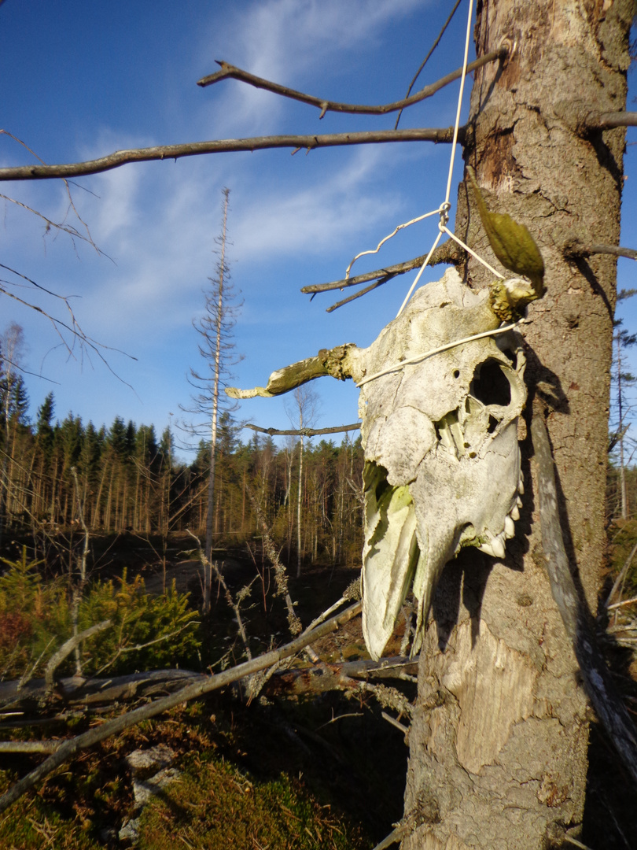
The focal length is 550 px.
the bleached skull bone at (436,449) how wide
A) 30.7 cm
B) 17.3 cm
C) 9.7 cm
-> B
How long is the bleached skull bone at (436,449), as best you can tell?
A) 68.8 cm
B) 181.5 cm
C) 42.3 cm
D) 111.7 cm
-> C
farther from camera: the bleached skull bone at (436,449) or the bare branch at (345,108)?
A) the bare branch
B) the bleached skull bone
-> A
